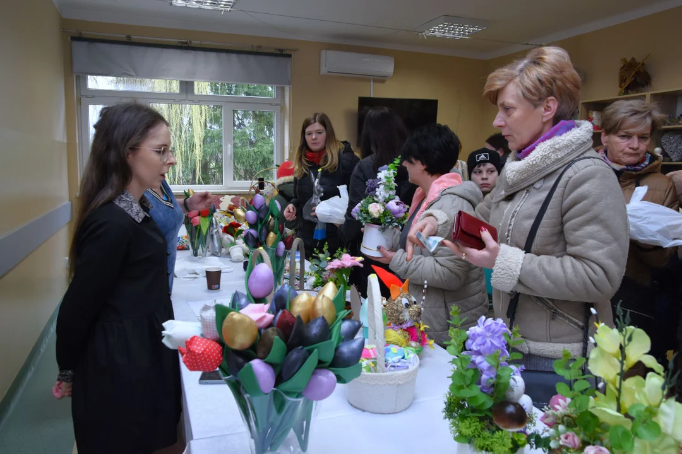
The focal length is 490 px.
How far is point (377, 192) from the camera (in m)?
1.92
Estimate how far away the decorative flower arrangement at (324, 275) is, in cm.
197.2
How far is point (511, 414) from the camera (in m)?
0.74
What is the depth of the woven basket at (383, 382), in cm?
113.6
